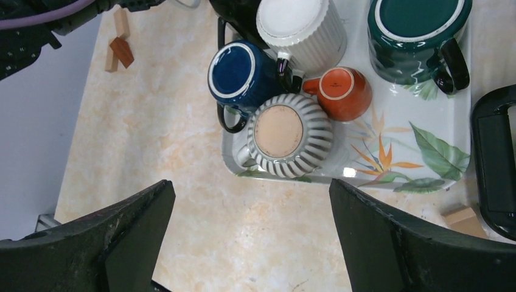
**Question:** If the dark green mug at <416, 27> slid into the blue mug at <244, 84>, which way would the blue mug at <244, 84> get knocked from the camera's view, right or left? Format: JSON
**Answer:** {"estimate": "left"}

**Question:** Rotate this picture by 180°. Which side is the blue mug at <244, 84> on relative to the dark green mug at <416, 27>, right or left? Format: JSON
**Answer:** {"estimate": "right"}

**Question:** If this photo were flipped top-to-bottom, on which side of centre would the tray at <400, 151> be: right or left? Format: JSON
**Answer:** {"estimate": "right"}

